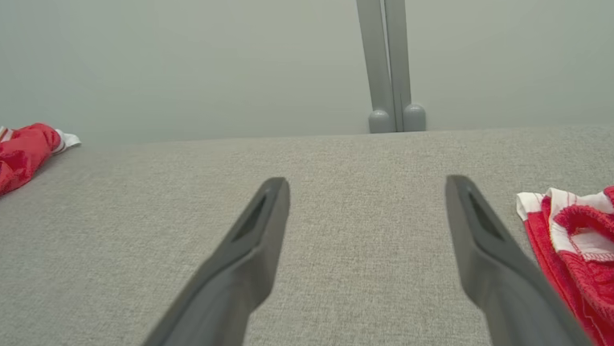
depth order the spot at pixel (317, 148) vs the spot at pixel (10, 35) - farther: The spot at pixel (10, 35)
estimated depth of the spot at pixel (424, 2): 56.8 centimeters
the spot at pixel (380, 330) camera depth: 22.0 centimeters
deeper object, the spot at pixel (102, 256) vs the spot at pixel (72, 19): The spot at pixel (72, 19)
distance from camera to the spot at pixel (38, 180): 46.4 centimeters
d(the spot at pixel (317, 148), the spot at pixel (10, 35)): 71.5 centimeters
